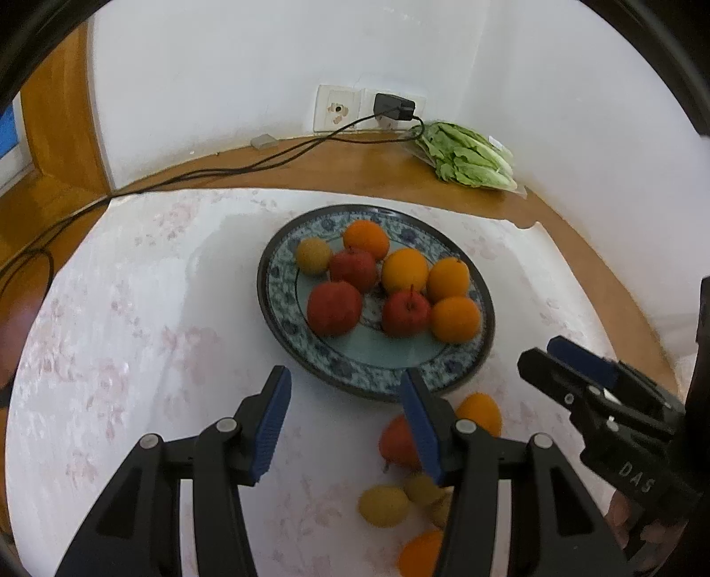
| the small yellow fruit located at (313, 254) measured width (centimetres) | 2.3 |
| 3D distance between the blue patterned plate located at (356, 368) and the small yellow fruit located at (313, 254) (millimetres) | 78 |
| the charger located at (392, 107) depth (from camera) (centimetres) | 37.3 |
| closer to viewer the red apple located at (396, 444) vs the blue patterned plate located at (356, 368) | red apple |
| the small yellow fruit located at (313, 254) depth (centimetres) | 17.7 |
